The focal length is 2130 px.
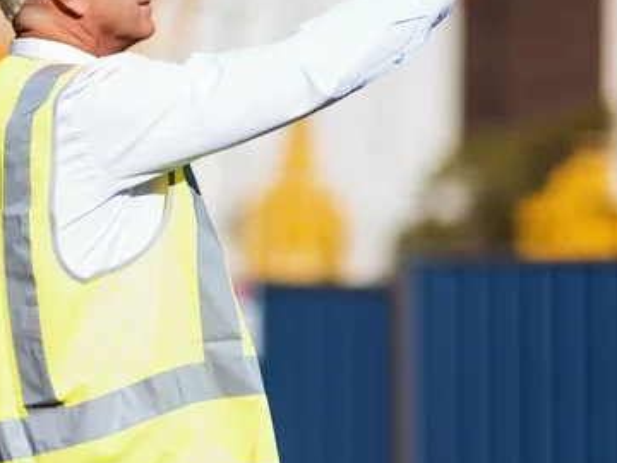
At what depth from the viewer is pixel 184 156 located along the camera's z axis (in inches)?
113

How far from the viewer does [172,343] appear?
299cm

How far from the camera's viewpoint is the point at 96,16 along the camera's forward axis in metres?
3.07

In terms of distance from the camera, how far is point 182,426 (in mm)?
2985

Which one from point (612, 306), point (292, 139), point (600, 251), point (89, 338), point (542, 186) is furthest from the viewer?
point (542, 186)

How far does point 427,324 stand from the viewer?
39.5ft

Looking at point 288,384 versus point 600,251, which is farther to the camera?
point 600,251

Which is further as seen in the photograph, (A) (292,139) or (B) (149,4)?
(A) (292,139)

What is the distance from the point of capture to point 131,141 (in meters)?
2.87

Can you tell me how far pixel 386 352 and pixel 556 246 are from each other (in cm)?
1931

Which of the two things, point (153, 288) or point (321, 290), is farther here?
point (321, 290)

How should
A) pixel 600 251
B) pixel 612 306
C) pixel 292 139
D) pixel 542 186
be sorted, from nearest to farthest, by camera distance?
pixel 612 306
pixel 600 251
pixel 292 139
pixel 542 186

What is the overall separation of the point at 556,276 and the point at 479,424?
3.08 feet

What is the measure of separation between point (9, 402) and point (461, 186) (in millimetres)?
68850

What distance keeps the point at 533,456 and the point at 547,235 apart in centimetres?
1970

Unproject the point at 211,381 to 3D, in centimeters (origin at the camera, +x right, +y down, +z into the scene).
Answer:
(-14, 21, 302)

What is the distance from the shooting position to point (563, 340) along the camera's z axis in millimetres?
11697

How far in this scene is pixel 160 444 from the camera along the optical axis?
2.97 metres

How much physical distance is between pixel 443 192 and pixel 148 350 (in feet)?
222

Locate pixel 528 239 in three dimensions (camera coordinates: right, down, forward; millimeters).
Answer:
(3252, 114, 31513)

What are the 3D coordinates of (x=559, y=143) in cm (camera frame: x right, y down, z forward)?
(883, -310, 7496)

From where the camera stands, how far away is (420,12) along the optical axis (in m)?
2.93

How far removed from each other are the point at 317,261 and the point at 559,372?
30.7 meters
